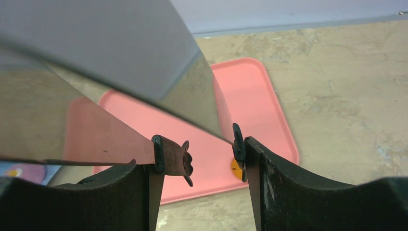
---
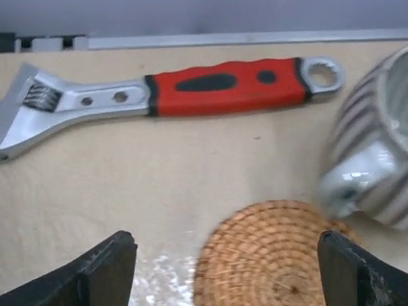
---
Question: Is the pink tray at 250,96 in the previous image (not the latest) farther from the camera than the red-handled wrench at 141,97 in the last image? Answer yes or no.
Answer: yes

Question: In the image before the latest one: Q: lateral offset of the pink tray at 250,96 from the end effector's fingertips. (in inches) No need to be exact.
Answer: right: 3

